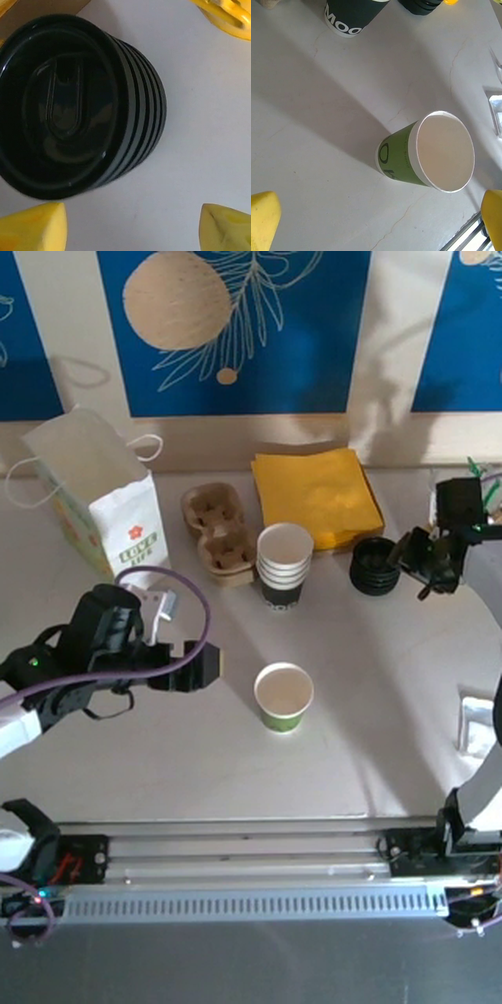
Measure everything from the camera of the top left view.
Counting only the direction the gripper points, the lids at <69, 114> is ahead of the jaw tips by 7.5 cm.
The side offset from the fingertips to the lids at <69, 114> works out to 3.4 cm to the left.
